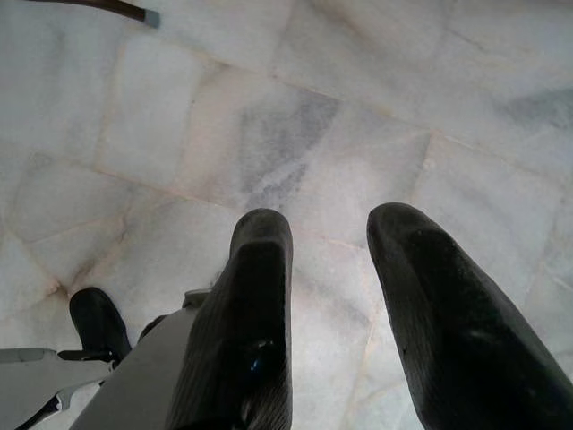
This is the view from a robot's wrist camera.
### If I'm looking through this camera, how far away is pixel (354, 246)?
62.2 centimetres

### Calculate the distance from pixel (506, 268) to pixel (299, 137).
44.0 centimetres

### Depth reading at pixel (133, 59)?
62.4 centimetres

